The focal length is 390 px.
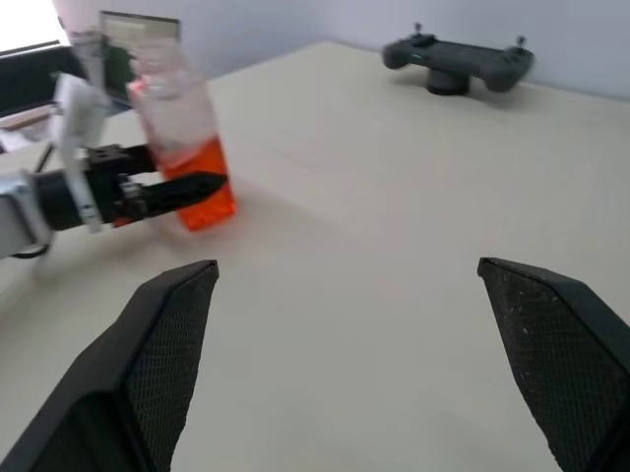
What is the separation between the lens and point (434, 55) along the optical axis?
563mm

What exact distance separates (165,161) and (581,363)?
31.8 cm

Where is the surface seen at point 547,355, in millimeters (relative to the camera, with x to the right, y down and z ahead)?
(46, 23, 74)

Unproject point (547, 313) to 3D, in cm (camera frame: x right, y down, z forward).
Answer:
(4.6, 1.5, 7.4)

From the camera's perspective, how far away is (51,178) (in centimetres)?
29.5

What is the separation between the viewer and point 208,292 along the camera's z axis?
0.309ft

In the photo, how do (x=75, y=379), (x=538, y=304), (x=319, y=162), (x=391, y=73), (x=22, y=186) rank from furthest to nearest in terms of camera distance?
1. (x=391, y=73)
2. (x=319, y=162)
3. (x=22, y=186)
4. (x=538, y=304)
5. (x=75, y=379)

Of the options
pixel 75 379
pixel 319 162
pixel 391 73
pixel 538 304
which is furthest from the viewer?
pixel 391 73

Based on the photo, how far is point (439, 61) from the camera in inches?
21.97

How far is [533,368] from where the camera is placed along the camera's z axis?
0.078 metres

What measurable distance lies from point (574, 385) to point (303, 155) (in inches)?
16.53

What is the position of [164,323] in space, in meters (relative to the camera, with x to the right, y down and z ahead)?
(-0.026, 0.016, 0.069)

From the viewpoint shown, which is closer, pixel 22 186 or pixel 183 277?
pixel 183 277

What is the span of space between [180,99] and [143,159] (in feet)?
0.237

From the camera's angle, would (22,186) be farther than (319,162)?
No

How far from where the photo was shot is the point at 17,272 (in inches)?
13.18

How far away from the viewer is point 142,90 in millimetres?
290

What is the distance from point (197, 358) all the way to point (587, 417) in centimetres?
7.4

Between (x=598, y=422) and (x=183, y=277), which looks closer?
(x=598, y=422)

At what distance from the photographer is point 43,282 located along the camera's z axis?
32.4 cm

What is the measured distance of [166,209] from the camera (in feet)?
1.061

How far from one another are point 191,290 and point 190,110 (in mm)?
264

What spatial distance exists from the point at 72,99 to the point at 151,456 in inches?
11.31
